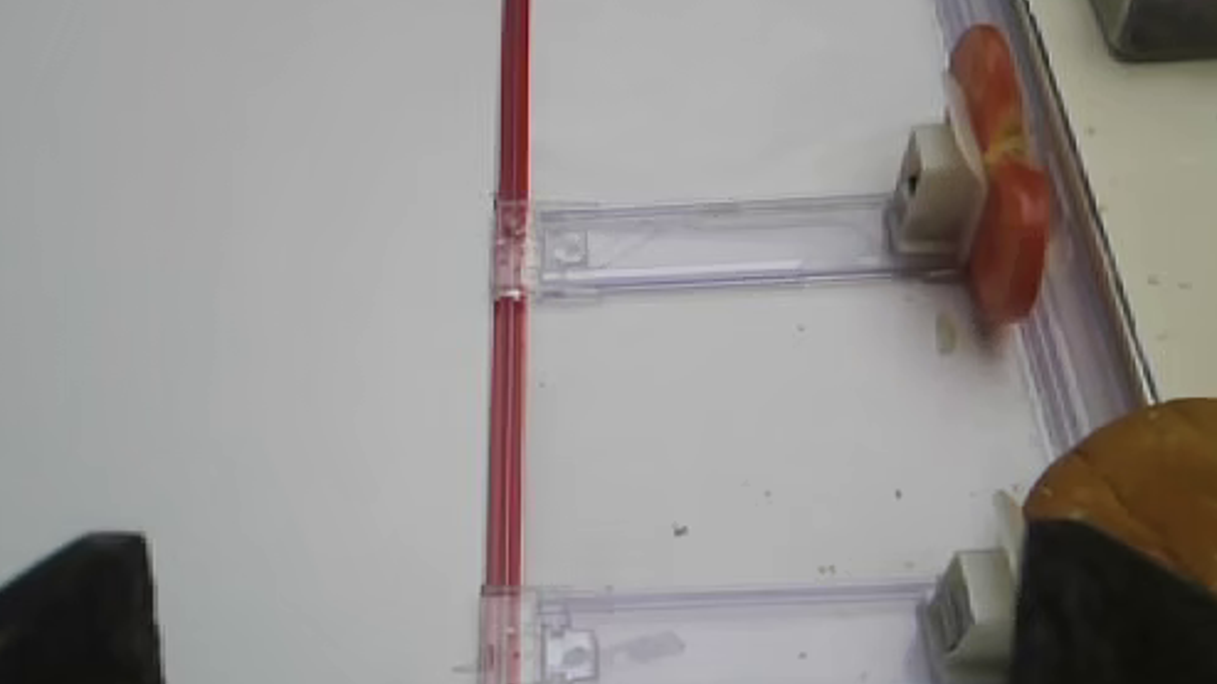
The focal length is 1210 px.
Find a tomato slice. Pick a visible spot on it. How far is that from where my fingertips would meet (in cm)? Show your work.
Where the fingertips would meet: pixel (588, 609), depth: about 12.1 cm
Tomato slice: pixel (1005, 265), depth: about 34.4 cm
Forward = object depth - fingertip depth = 34.4 - 12.1 = 22.3 cm
Right of the fingertips: about 12.0 cm
Down from the fingertips: about -4.6 cm
Total distance = sqrt(forward^2 + right^2 + down^2) = sqrt(22.3^2 + 12.0^2 + (-4.6)^2) = 25.7 cm
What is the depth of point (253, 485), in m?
0.37
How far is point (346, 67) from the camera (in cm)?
46.2
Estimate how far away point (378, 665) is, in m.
0.33
